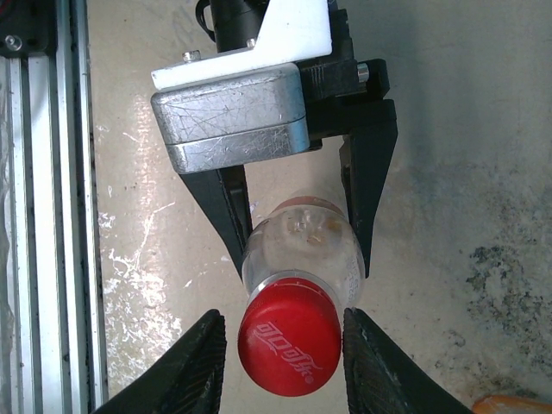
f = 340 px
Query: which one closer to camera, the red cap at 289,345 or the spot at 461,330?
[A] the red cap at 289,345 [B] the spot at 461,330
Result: A
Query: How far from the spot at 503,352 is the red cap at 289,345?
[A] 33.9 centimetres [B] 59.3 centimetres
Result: A
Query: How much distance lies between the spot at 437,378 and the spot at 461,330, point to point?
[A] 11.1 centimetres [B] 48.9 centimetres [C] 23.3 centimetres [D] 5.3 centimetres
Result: D
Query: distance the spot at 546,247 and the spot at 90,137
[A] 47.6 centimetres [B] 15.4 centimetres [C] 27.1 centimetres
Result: A
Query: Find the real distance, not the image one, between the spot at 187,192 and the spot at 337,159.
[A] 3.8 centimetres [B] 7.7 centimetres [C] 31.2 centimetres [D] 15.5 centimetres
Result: D
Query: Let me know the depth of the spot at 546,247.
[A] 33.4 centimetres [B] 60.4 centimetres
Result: A
